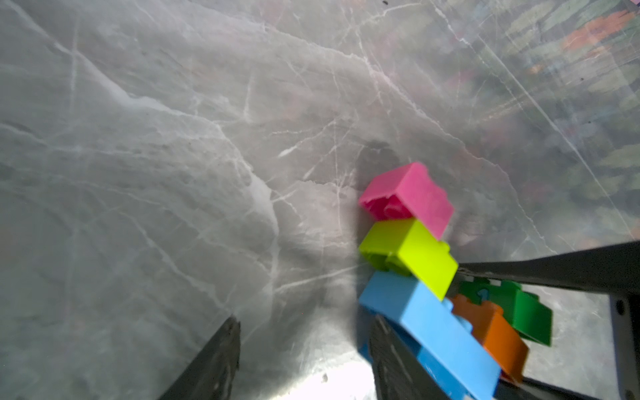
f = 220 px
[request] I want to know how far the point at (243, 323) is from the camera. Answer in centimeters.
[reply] About 9.7cm from the camera.
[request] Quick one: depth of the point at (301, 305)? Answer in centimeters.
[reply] The camera is 10.7cm from the point at (301, 305).
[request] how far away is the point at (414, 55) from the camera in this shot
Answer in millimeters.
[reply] 158mm or so.
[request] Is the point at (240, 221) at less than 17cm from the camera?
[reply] yes
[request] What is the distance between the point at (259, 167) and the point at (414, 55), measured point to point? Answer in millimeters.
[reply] Approximately 138mm.
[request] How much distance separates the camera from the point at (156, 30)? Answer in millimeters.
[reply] Roughly 100mm.
